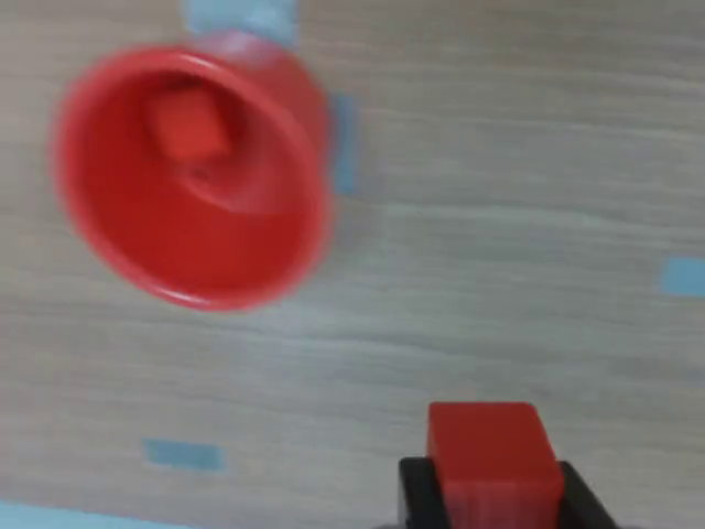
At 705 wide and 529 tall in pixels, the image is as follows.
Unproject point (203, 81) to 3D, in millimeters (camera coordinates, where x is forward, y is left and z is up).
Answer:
(260, 57, 71)

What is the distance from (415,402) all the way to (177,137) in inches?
7.41

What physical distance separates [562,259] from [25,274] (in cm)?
26.8

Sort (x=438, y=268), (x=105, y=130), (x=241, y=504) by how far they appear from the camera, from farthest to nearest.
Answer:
(x=241, y=504), (x=438, y=268), (x=105, y=130)

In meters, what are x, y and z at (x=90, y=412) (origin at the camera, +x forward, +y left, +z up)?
(0.399, 0.153, -0.086)

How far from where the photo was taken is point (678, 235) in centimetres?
29.4

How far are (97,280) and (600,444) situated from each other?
0.28m

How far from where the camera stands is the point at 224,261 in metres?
0.27

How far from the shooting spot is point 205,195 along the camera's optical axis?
30.2 centimetres

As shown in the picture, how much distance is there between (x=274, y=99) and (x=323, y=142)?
0.164 ft

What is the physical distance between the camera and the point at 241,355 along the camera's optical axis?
0.36 metres

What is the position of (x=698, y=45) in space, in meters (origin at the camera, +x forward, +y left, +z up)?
(0.255, -0.130, 0.083)

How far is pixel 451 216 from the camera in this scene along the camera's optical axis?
303mm

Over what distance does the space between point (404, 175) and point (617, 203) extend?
0.09 meters

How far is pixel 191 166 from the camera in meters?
0.30

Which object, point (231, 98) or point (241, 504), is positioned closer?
point (231, 98)

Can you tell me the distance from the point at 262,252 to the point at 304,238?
40 millimetres

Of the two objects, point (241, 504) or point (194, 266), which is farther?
point (241, 504)

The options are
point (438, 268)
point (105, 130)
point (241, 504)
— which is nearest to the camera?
point (105, 130)

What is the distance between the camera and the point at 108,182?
0.26 meters

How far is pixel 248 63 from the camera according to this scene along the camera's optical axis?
0.23 m

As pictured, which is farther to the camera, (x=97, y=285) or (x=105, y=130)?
(x=97, y=285)

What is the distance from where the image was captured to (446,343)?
340mm
